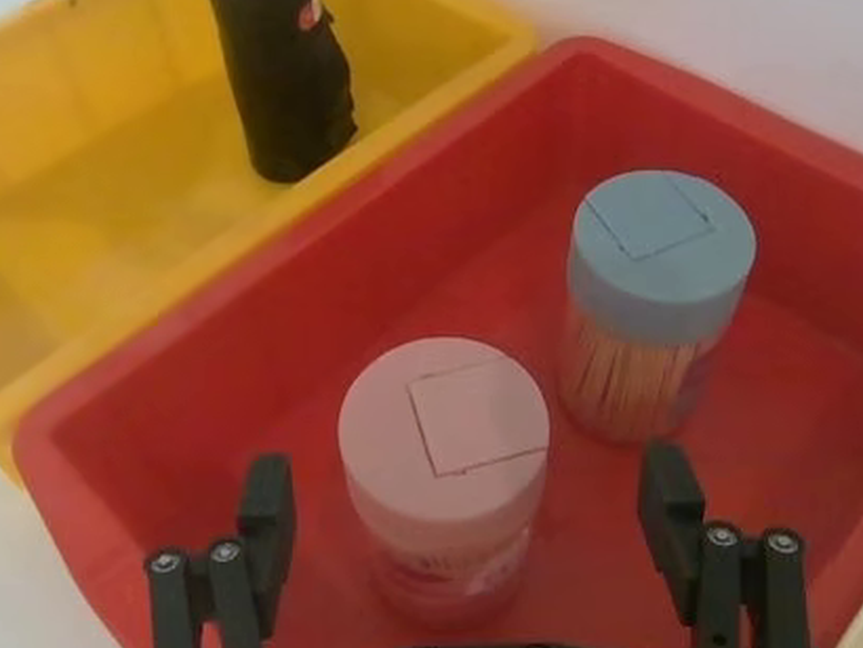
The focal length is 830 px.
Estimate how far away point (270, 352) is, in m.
0.26
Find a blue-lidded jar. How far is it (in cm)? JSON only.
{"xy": [657, 304], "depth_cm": 21.3}
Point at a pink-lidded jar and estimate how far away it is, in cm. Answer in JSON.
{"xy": [445, 482], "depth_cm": 18.1}
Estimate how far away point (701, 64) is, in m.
0.30
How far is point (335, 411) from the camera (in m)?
0.28
